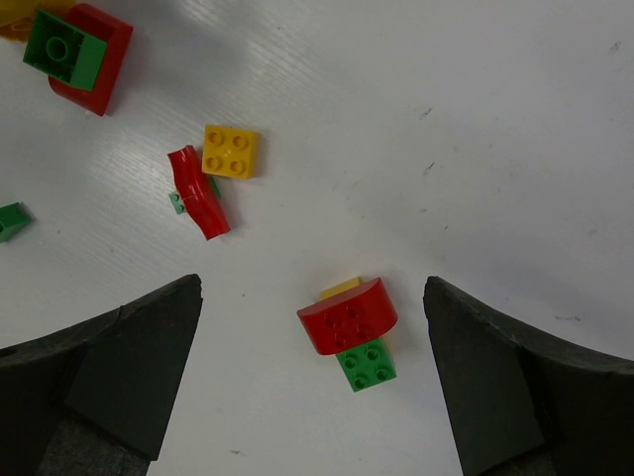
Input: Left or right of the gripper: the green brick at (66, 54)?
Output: left
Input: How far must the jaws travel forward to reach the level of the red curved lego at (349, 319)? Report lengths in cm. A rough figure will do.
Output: 4
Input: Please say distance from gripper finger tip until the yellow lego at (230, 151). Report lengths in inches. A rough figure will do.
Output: 5
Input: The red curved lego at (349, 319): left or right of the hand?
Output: right
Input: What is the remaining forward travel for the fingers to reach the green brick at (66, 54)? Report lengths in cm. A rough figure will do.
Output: 14
